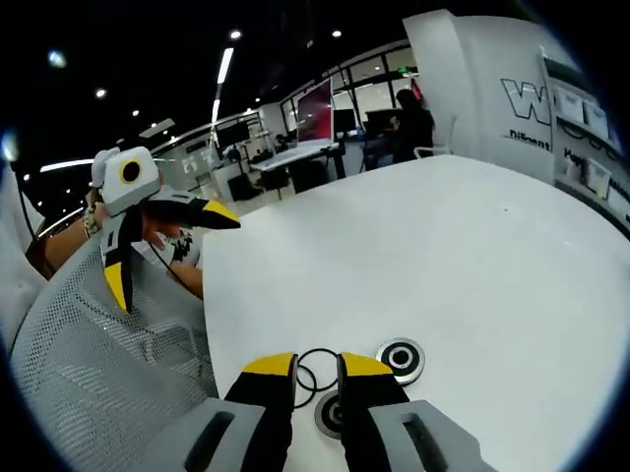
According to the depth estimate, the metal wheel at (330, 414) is 4 inches from the camera.
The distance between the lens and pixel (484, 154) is 44 inches.
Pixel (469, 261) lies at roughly 9 inches from the camera.
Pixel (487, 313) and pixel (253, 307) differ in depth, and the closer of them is pixel (487, 313).
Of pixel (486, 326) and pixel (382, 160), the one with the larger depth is pixel (382, 160).
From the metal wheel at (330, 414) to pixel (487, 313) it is 7 inches.
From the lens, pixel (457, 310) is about 7 inches away.
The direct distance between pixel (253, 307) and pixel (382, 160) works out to 74 inches.
